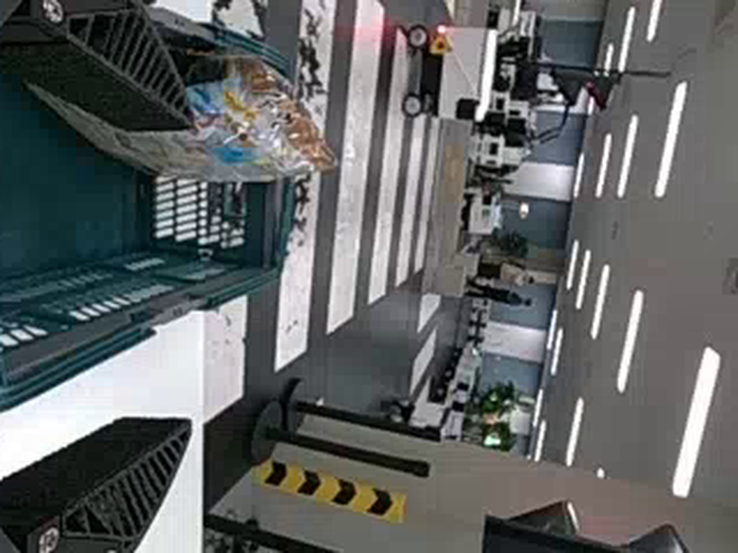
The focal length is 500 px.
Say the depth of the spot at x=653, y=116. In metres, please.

6.565 metres or so.

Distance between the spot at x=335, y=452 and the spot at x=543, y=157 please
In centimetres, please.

Approximately 1307.6 centimetres.

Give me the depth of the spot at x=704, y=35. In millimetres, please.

It's roughly 5010 millimetres from the lens.

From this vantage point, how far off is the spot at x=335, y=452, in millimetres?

2474 millimetres, roughly.

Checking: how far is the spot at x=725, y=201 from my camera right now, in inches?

The depth is 153.3 inches.

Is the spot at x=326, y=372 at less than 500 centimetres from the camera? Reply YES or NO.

YES

